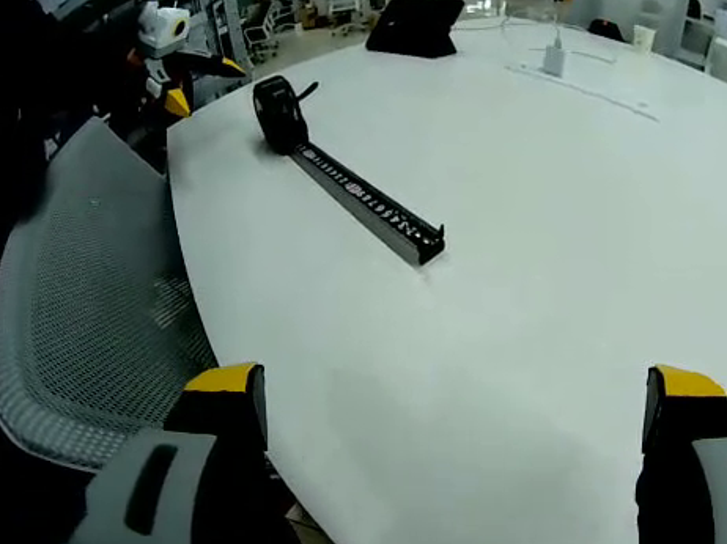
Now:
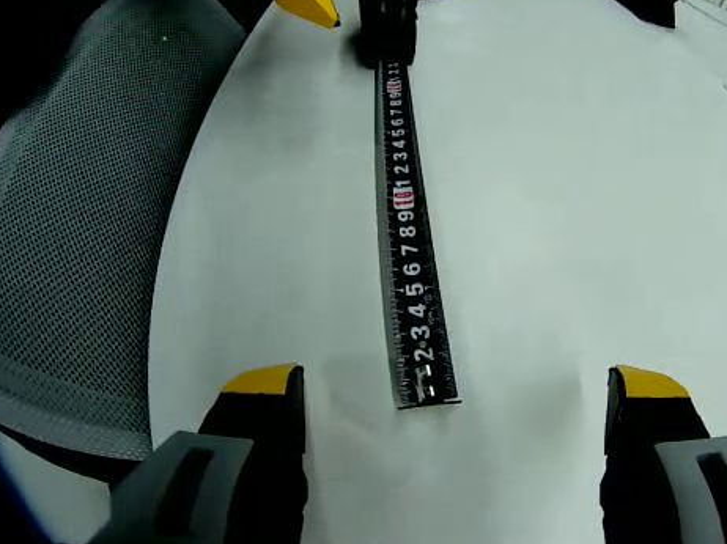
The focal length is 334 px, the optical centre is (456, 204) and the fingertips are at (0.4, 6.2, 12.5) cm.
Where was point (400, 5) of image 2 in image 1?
[292, 106]
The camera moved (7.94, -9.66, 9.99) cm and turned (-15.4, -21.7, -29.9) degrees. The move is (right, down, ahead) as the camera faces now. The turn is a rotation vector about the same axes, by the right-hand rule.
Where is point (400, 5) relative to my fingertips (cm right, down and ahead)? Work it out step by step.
In image 1: (292, 106)
Lens distortion: too large to triangulate
Depth by eye ≈ 22.7 cm
Right of the camera ≈ -4.4 cm
Down from the camera ≈ -15.7 cm
Offset = (right, down, depth) − fingertips = (-4.4, -15.7, 22.7) − (0.4, 6.2, 12.5) = (-4.8, -21.9, 10.2) cm
Between the fingers? no
